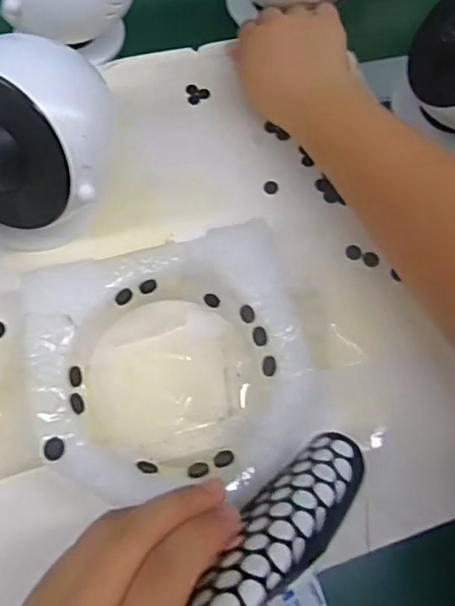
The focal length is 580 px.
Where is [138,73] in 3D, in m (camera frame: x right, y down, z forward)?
(-0.069, -0.178, 0.411)

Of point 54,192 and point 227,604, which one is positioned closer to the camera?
point 227,604

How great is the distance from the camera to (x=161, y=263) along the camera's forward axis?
0.33 meters

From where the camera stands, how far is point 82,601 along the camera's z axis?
0.733ft

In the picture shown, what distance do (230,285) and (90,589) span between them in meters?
0.16

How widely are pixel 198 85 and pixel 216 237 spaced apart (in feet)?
0.48

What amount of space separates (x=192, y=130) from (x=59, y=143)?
0.16 meters

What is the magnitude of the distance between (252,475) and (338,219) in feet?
0.58

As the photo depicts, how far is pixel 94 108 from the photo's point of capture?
29.5cm

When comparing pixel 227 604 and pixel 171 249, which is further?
pixel 171 249

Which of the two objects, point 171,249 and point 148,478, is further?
point 171,249

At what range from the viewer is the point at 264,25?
1.279ft

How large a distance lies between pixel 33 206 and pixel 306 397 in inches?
6.89

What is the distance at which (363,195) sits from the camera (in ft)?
1.13

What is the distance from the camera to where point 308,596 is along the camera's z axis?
320 millimetres

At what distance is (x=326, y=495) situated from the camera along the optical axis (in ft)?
0.89

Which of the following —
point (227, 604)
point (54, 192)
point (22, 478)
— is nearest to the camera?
point (227, 604)

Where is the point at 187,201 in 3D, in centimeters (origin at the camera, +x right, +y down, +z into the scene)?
(-2.9, -7.5, 39.6)

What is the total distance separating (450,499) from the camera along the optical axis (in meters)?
0.34

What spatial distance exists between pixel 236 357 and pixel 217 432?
42 millimetres

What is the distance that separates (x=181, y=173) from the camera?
40.0 centimetres

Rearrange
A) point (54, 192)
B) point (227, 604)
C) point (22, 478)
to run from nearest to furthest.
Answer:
point (227, 604) < point (54, 192) < point (22, 478)

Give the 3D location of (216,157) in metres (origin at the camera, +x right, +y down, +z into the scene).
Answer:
(-0.009, -0.109, 0.407)
